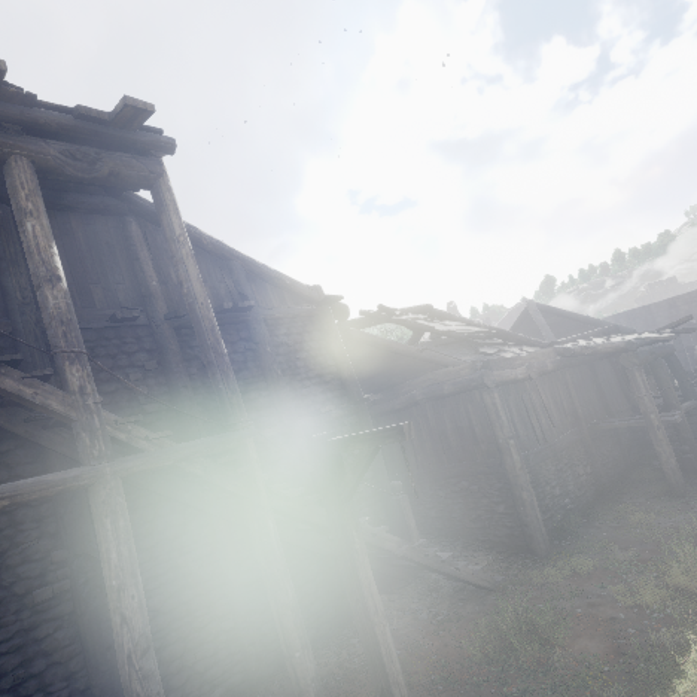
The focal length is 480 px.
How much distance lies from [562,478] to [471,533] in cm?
333

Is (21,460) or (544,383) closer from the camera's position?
(21,460)

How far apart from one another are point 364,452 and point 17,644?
622 centimetres

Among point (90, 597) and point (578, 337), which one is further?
point (578, 337)

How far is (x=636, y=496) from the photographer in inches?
611

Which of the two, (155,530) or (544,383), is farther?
(544,383)

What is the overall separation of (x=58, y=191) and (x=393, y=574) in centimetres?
1154

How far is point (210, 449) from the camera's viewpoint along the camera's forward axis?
744cm

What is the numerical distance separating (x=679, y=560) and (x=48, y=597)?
12321 mm

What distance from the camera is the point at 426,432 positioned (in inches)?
599

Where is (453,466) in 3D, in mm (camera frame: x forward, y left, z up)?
(14448, -3153, -3647)

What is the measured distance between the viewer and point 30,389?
6.09 meters

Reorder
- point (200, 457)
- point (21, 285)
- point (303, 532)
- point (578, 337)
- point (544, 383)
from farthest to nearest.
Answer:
point (578, 337)
point (544, 383)
point (303, 532)
point (21, 285)
point (200, 457)

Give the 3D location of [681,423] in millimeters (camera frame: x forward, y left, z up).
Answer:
(16711, -11263, -2634)

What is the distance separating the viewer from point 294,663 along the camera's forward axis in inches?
285

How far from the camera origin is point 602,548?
12.4 m

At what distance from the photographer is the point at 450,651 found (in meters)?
9.06

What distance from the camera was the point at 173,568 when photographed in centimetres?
852

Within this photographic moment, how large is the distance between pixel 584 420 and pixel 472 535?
20.1 ft

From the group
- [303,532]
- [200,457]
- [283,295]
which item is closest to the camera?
[200,457]

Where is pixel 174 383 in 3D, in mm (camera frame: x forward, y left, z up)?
(9699, 3628, -757)

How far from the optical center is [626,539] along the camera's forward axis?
1251 centimetres

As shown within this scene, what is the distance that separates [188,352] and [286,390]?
2.52 metres
